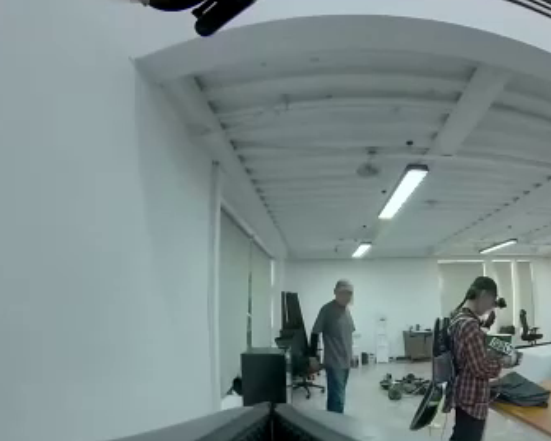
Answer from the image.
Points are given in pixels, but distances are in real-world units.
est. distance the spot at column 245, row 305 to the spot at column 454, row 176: 316.1 cm
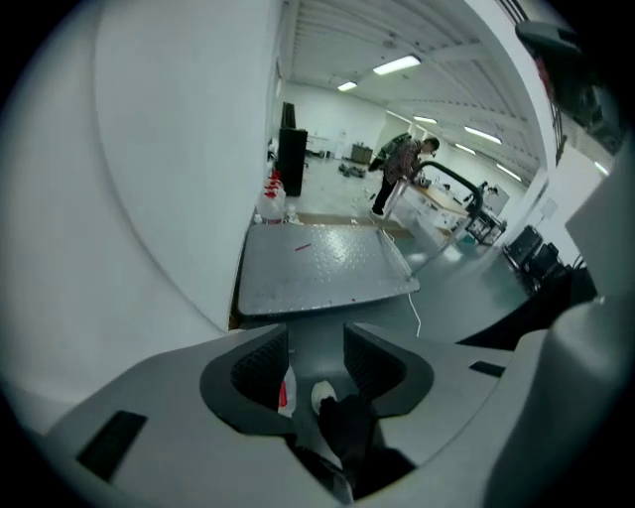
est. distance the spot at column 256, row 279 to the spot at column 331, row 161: 566.0 cm
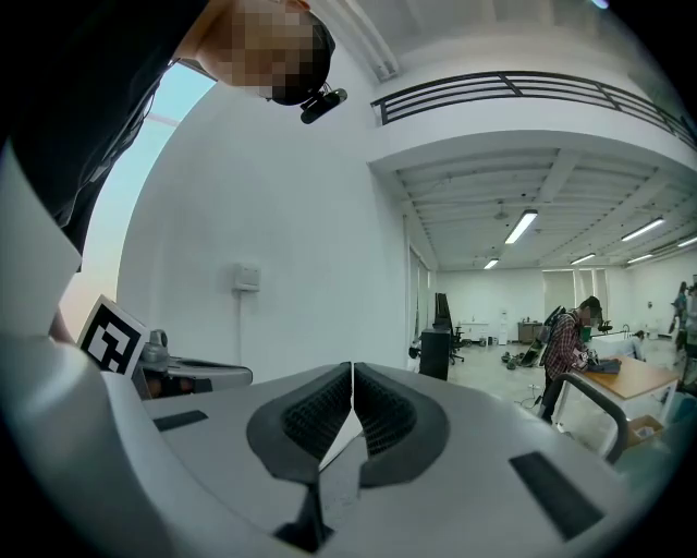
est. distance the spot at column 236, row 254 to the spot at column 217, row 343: 28.4 cm
